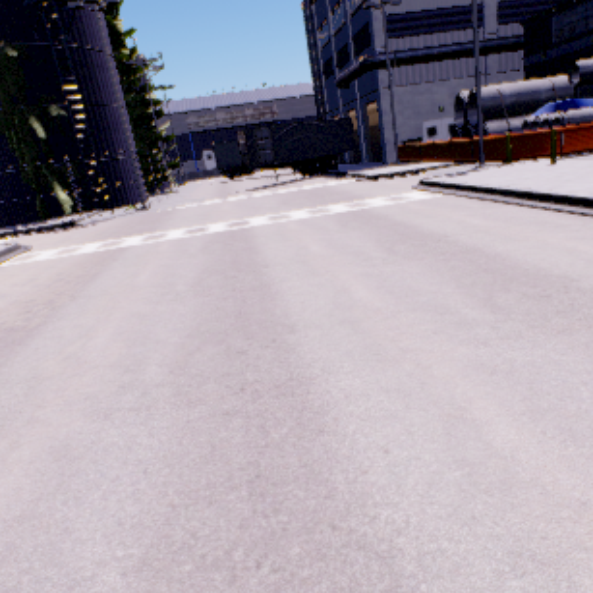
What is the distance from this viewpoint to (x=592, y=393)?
4.62 metres

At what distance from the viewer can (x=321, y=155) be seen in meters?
47.6

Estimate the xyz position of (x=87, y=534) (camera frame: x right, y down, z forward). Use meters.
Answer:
(-1.32, 1.53, 3.86)

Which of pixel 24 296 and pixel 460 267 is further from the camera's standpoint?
pixel 24 296

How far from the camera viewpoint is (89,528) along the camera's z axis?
3924mm

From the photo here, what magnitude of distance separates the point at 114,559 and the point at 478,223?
12143mm

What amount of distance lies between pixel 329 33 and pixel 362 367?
60.3 m

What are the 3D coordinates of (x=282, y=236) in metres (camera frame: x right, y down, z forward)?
(-0.29, -1.44, 16.88)

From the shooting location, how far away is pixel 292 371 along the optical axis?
6.26 meters

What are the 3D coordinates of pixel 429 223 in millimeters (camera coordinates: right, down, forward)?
(3281, -1668, 15216)

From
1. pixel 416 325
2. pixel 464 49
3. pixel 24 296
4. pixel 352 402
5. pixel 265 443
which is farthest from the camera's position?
pixel 464 49

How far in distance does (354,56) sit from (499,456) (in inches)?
2104

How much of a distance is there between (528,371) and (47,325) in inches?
312

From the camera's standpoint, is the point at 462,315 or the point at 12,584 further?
the point at 462,315

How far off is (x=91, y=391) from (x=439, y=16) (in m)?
45.8

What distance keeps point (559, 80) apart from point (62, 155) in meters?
28.5

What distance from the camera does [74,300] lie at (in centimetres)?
1227

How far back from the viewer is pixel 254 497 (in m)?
3.95

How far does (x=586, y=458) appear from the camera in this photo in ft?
12.1

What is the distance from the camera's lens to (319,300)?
9.13 m

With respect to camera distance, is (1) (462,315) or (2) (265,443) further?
(1) (462,315)

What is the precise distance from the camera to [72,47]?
39635 mm

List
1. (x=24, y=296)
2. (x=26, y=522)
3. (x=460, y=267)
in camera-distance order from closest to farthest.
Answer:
1. (x=26, y=522)
2. (x=460, y=267)
3. (x=24, y=296)
